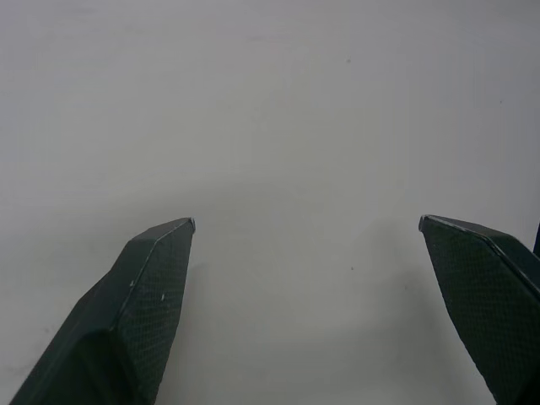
farther of the spot at pixel 168,283 and the spot at pixel 253,239:
spot at pixel 253,239
farther object (the spot at pixel 248,321 | the spot at pixel 152,273):
spot at pixel 248,321
deeper of the spot at pixel 276,310 and the spot at pixel 475,266:
spot at pixel 276,310
3D distance between the spot at pixel 144,277 and the spot at pixel 475,266 (centimetres):
7.1
the spot at pixel 144,277 camera depth (centimetres):
6.6
3D dist the spot at pixel 248,321 to the spot at pixel 168,283 (centimetres):
3.4
